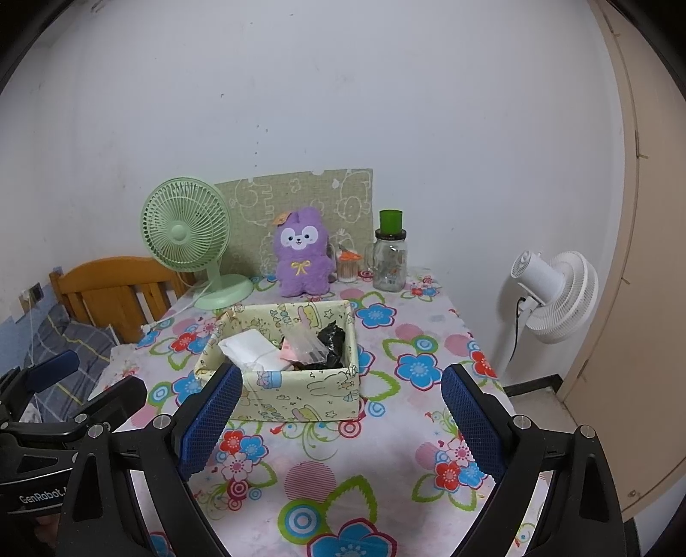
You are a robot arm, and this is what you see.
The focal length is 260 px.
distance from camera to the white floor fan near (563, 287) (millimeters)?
533 millimeters, roughly.
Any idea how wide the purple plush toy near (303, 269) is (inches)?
4.9 inches, roughly.
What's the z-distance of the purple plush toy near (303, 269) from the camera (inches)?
Looks like 23.5 inches.
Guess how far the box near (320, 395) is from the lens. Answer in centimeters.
It's about 28.2 centimeters away.
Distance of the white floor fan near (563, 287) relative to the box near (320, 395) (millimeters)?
About 692 millimeters.
